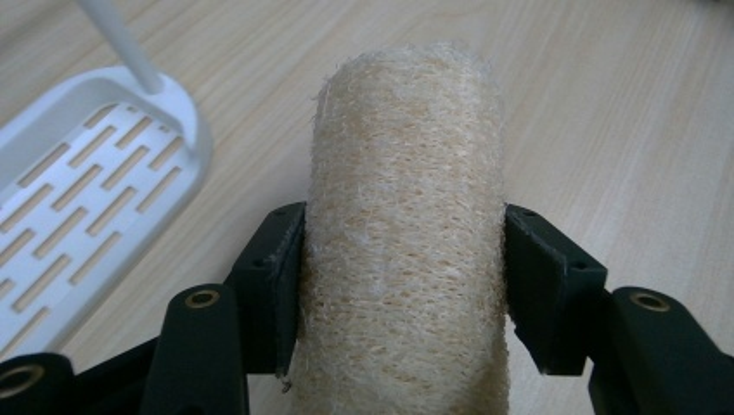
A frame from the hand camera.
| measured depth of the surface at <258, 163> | 0.152 m. |
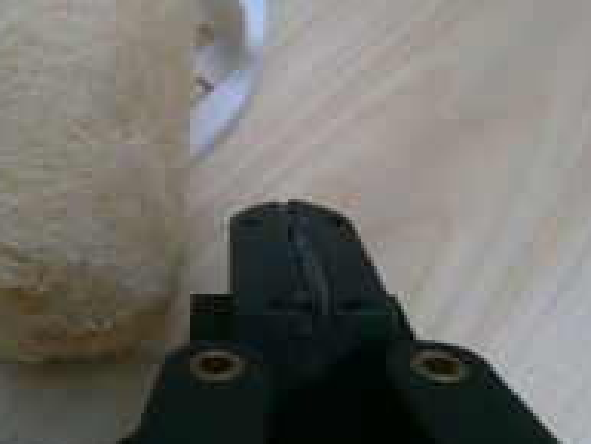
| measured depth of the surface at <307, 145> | 0.148 m. |
